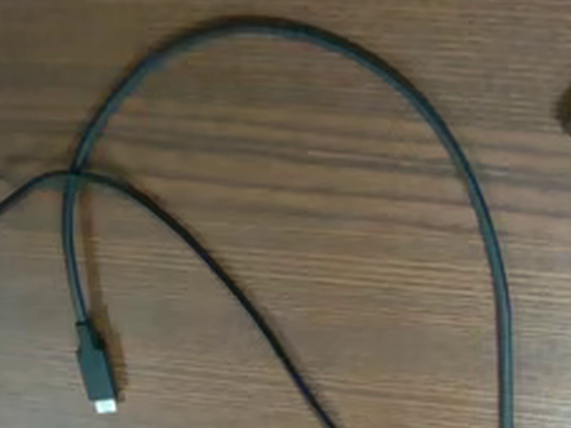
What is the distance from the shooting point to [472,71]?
0.27 meters

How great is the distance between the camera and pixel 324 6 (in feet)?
0.91

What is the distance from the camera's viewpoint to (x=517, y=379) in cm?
29.5

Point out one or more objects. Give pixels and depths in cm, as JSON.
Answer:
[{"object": "small plug", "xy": [93, 379], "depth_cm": 32.4}]

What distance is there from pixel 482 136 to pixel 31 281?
0.596 ft

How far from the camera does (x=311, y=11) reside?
27.7 cm

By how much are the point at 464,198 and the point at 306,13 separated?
8.2 cm

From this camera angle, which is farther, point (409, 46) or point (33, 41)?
point (33, 41)

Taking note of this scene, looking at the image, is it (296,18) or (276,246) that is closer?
(296,18)

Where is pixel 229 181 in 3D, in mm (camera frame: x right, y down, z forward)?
(-20, -11, 297)

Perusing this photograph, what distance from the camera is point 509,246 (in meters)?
0.28

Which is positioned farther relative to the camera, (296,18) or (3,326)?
(3,326)

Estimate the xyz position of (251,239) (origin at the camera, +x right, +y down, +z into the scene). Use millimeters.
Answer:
(-12, 10, 301)

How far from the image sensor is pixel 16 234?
0.32 m

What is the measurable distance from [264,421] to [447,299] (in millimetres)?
90

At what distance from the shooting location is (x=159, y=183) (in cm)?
30.3

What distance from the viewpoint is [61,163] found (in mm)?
309

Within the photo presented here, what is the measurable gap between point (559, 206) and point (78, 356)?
192 millimetres
